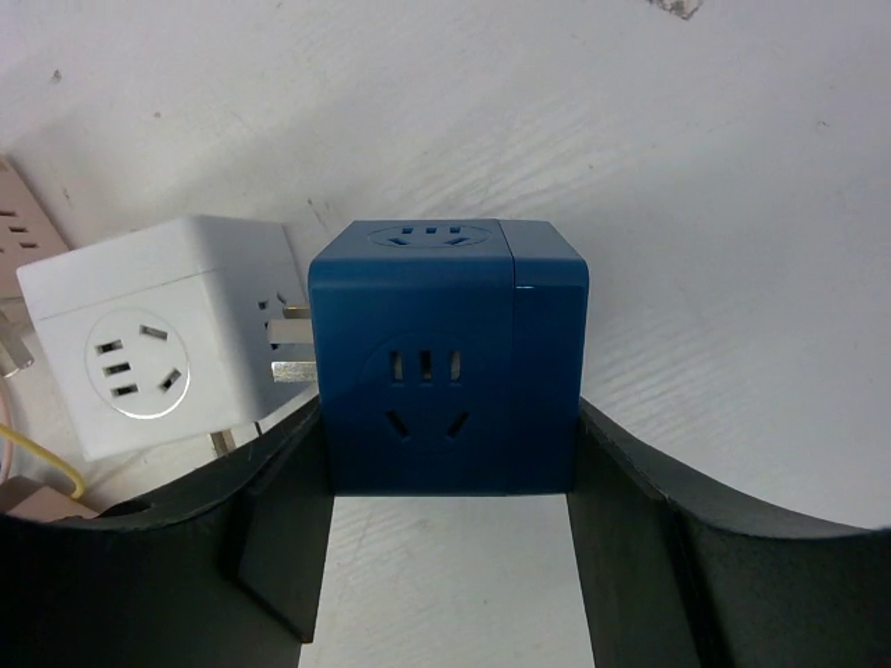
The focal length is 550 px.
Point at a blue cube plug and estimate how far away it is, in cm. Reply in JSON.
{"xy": [446, 369], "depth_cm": 11.8}
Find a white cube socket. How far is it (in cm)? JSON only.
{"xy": [153, 348], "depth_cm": 14.8}
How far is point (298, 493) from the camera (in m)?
0.11
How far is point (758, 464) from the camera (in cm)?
19.7
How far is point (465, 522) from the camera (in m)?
0.21
